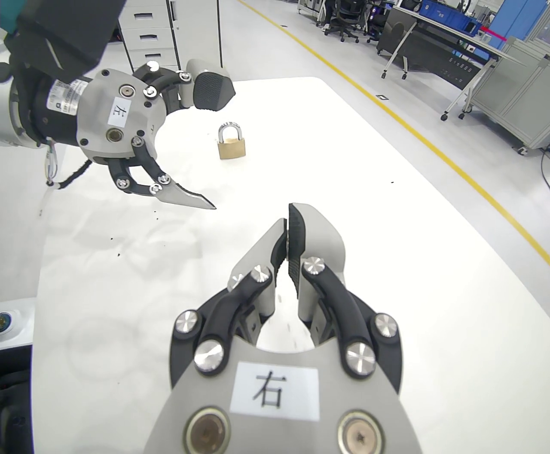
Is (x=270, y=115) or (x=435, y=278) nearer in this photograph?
(x=435, y=278)

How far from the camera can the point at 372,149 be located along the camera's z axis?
1.349 ft

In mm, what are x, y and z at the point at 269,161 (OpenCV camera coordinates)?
(-16, -92, 369)

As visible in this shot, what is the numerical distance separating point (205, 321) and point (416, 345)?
0.251 m

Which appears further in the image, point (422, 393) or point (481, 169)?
point (481, 169)

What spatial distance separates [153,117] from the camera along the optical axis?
0.174m

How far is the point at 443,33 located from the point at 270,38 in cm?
234.0

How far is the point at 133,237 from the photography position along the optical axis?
264mm

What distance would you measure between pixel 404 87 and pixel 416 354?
10.609 feet

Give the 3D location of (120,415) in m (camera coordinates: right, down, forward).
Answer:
(-0.145, 0.186, 0.157)

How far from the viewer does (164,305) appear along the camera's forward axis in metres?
0.218

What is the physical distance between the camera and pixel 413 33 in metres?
2.280

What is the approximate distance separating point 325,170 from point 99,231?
0.361 metres

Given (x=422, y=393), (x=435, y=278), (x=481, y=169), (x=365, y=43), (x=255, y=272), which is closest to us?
(x=255, y=272)

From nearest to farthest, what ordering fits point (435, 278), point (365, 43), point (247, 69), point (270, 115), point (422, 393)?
point (422, 393) < point (435, 278) < point (270, 115) < point (247, 69) < point (365, 43)

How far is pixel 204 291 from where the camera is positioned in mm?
230

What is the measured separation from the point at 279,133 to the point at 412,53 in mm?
3079

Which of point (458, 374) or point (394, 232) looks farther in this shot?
point (394, 232)

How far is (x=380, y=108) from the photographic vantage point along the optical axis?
2109 mm

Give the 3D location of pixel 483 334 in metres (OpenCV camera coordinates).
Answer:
(0.242, 0.147, 0.220)

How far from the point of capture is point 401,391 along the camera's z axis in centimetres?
18.5

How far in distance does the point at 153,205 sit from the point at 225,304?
282 mm

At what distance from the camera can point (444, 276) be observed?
0.262m
